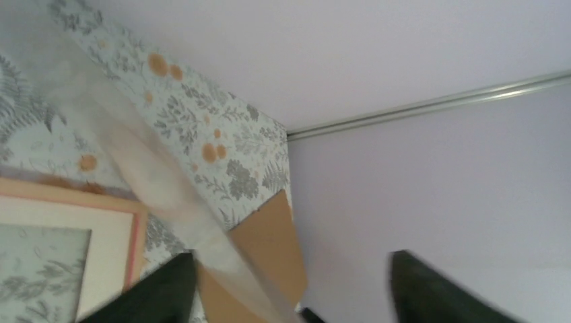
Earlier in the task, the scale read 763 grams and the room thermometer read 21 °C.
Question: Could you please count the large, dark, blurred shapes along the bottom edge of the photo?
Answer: Two

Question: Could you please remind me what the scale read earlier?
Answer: 763 grams

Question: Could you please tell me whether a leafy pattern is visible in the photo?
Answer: Yes, it is.

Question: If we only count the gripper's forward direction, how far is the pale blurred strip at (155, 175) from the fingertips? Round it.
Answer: 32 centimetres more.

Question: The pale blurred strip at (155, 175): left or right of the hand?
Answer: Left.

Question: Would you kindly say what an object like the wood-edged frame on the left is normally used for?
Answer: It is normally used to hold and display a picture.

